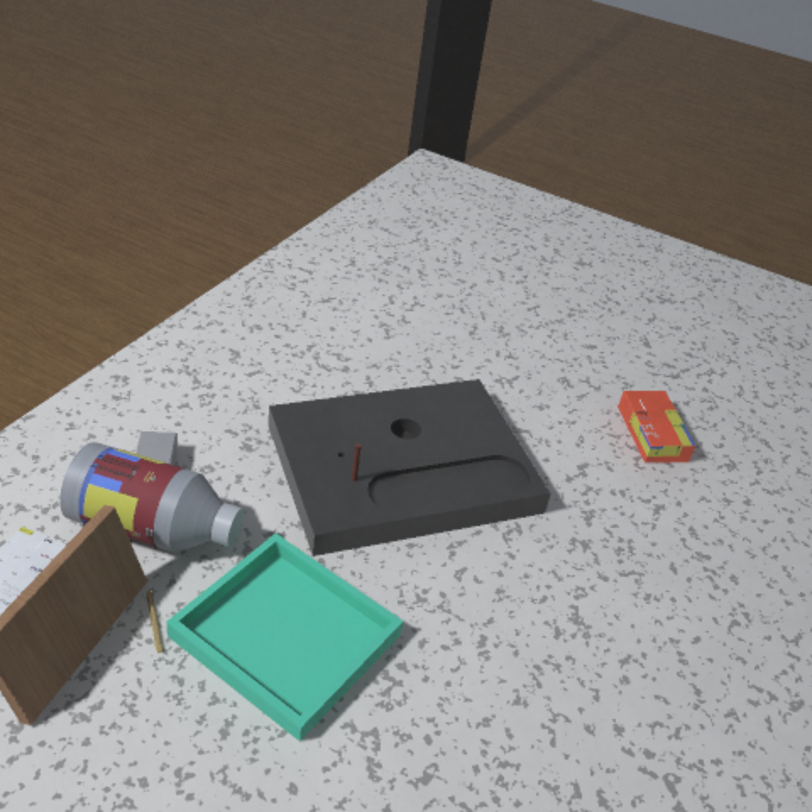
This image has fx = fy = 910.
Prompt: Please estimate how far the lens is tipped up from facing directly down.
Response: roughly 50 degrees

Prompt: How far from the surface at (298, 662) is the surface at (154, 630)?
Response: roughly 0.103 m

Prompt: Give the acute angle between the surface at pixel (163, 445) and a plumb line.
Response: roughly 89 degrees

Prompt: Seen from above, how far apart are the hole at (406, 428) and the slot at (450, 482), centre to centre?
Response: roughly 0.072 m

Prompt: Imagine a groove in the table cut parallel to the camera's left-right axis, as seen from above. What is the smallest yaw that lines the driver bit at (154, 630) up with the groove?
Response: roughly 70 degrees

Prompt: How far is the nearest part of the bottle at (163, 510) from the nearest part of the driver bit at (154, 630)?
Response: roughly 0.032 m

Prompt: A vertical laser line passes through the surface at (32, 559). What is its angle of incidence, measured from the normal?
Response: roughly 0 degrees

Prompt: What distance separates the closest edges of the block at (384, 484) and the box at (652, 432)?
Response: roughly 0.121 m

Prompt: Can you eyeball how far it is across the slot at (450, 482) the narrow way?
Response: roughly 0.046 m

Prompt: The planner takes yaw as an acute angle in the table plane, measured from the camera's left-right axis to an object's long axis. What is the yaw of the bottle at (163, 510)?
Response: roughly 16 degrees

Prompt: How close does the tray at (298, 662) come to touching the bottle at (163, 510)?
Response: roughly 0.014 m

